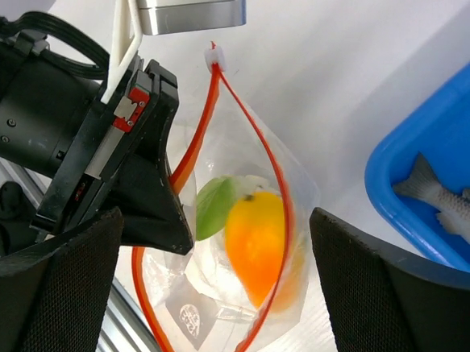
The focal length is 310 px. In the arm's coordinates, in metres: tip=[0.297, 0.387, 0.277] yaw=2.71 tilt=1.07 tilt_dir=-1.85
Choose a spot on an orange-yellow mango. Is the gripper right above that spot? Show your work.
Orange-yellow mango: at (256, 238)
Where the gripper would land: (246, 230)
Offset right in the picture ≈ 0.009 m
Offset up in the picture ≈ -0.006 m
Picture right, in the arm's axes = (cos(yaw), sin(yaw)) = (cos(2.71), sin(2.71)) = (-0.908, 0.418)
Picture up, in the arm's axes = (-sin(yaw), cos(yaw)) = (-0.418, -0.908)
Move = offset right × picture right + offset up × picture up = 0.009 × (-0.908, 0.418) + (-0.006) × (-0.418, -0.908) = (-0.006, 0.009) m
New position = tip + move = (0.297, 0.387) + (-0.006, 0.009) = (0.291, 0.396) m
Length of the move = √((-0.006)² + 0.009²) = 0.011 m
Lined up (within 0.02 m)? 0.011 < 0.02, so yes
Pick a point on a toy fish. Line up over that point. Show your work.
Toy fish: at (430, 189)
Where the gripper would land: (246, 230)
Offset right in the picture ≈ 0.184 m
Offset up in the picture ≈ 0.043 m
Picture right, in the arm's axes = (cos(yaw), sin(yaw)) = (cos(2.71), sin(2.71)) = (-0.908, 0.418)
Picture up, in the arm's axes = (-sin(yaw), cos(yaw)) = (-0.418, -0.908)
Move = offset right × picture right + offset up × picture up = 0.184 × (-0.908, 0.418) + 0.043 × (-0.418, -0.908) = (-0.185, 0.038) m
New position = tip + move = (0.297, 0.387) + (-0.185, 0.038) = (0.112, 0.425) m
Length of the move = √((-0.185)² + 0.038²) = 0.189 m
Lined up before moving (within 0.02 m)? 0.189 ≥ 0.02, so no
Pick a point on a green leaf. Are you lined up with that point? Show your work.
Green leaf: at (214, 205)
Where the gripper would land: (246, 230)
Offset right in the picture ≈ -0.031 m
Offset up in the picture ≈ 0.023 m
Picture right, in the arm's axes = (cos(yaw), sin(yaw)) = (cos(2.71), sin(2.71)) = (-0.908, 0.418)
Picture up, in the arm's axes = (-sin(yaw), cos(yaw)) = (-0.418, -0.908)
Move = offset right × picture right + offset up × picture up = -0.031 × (-0.908, 0.418) + 0.023 × (-0.418, -0.908) = (0.019, -0.034) m
New position = tip + move = (0.297, 0.387) + (0.019, -0.034) = (0.316, 0.353) m
Length of the move = √(0.019² + (-0.034)²) = 0.039 m
Lined up (within 0.02 m)? 0.039 ≥ 0.02, so no
